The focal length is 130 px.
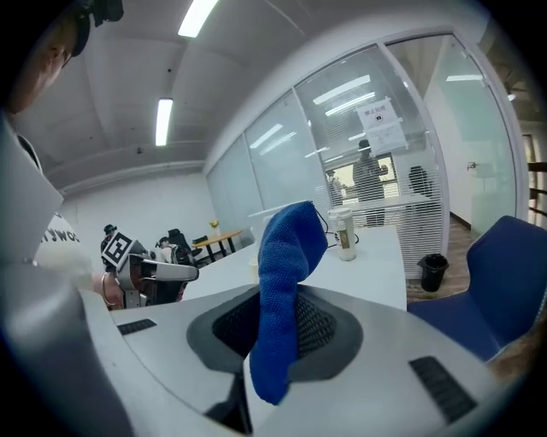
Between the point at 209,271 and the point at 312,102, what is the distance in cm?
177.7

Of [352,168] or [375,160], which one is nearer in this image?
[375,160]

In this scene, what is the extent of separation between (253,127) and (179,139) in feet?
7.065

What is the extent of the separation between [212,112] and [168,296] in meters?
3.447

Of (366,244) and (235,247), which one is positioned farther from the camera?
(235,247)

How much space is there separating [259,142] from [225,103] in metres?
1.441

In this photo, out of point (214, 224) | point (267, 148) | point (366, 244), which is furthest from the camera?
point (214, 224)

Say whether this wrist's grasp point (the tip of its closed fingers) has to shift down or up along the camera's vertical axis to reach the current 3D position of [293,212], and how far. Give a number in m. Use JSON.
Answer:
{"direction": "up", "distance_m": 0.058}

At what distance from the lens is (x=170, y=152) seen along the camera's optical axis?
2583 mm

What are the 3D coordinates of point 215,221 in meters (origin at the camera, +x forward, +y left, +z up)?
(2.092, 1.048, -0.032)

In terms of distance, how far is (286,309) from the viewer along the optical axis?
0.076 meters

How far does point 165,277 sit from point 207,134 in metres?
3.781

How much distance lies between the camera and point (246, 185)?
2168 millimetres

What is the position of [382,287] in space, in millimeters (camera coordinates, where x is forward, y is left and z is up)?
(257, -273, -176)

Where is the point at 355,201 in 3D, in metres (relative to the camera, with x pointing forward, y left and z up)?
(1.125, -0.749, 0.171)

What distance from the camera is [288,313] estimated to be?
0.076m

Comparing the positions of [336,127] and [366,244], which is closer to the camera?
[366,244]

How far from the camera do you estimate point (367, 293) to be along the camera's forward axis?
0.262 meters

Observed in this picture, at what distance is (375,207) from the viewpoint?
1.006m

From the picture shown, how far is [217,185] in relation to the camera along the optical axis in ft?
9.743

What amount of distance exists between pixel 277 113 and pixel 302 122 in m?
0.441

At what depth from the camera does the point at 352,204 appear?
1.147 metres

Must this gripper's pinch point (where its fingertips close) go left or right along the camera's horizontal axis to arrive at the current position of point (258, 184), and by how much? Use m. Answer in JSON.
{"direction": "left", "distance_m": 0.279}

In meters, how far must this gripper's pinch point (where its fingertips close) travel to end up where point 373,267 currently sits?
0.411

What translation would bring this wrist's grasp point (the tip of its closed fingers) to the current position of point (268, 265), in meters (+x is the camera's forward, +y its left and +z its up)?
(-0.020, -0.001, 0.021)

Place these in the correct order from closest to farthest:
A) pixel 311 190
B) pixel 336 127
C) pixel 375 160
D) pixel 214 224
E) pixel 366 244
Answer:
pixel 366 244 < pixel 375 160 < pixel 336 127 < pixel 311 190 < pixel 214 224

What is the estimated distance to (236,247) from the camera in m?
3.095
